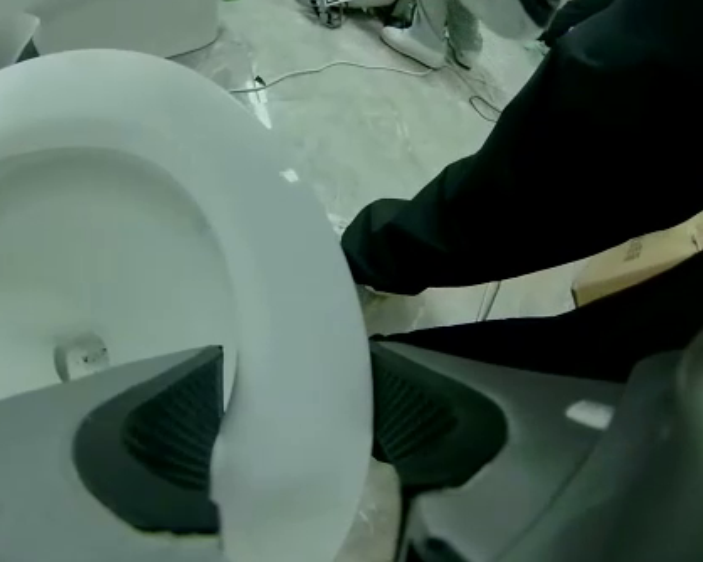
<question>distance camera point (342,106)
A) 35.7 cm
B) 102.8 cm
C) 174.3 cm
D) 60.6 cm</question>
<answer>D</answer>
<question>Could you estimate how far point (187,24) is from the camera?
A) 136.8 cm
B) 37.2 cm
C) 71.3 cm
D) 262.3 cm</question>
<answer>B</answer>
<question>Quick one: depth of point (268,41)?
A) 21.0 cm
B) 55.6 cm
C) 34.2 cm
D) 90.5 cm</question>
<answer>B</answer>
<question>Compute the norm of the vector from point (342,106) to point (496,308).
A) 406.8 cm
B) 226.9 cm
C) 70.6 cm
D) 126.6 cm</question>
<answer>C</answer>
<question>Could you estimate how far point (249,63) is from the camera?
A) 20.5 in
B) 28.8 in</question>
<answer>A</answer>
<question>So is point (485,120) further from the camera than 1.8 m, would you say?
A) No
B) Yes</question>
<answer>A</answer>
